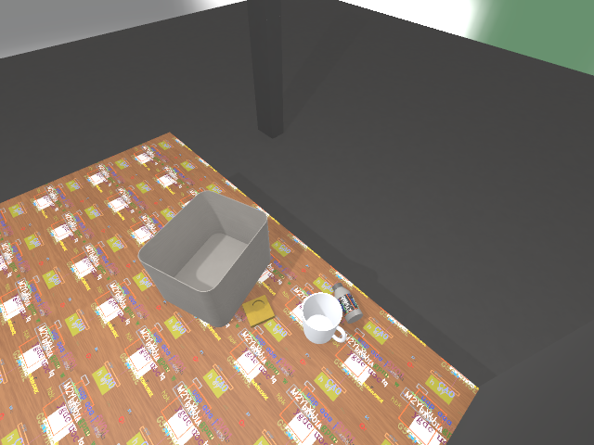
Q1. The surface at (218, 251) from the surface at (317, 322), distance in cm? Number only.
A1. 38.2

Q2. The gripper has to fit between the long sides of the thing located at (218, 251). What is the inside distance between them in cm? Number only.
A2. 22.2

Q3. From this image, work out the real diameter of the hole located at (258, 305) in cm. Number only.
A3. 3.5

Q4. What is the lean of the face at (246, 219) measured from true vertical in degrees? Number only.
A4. 0

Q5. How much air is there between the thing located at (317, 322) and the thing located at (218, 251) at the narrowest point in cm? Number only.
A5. 17.2

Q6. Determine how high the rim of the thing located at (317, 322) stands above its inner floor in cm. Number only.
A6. 10.3

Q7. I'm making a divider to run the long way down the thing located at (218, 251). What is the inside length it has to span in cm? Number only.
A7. 27.0

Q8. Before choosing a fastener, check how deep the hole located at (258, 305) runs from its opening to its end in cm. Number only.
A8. 0.7

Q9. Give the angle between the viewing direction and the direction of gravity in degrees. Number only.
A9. 41

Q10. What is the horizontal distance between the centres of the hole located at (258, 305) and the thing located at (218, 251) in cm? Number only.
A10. 16.5

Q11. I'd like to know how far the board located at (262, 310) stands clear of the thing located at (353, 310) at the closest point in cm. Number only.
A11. 17.1

